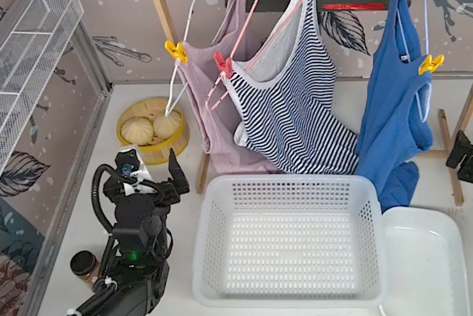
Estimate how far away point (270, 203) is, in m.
0.955
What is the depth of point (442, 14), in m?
1.163
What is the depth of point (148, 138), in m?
1.058
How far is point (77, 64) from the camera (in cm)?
117.3
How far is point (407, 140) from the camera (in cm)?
77.8
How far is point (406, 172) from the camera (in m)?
1.027
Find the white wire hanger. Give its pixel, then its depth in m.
(169, 104), 0.643 m
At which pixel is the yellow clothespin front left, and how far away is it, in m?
(180, 53), 0.649 m
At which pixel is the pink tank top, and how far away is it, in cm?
(212, 92), 67.4 cm
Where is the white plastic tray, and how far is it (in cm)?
(427, 243), 92.1 cm
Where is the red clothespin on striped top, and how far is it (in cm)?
(227, 68), 67.1 cm
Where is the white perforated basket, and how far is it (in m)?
(318, 236), 0.937 m
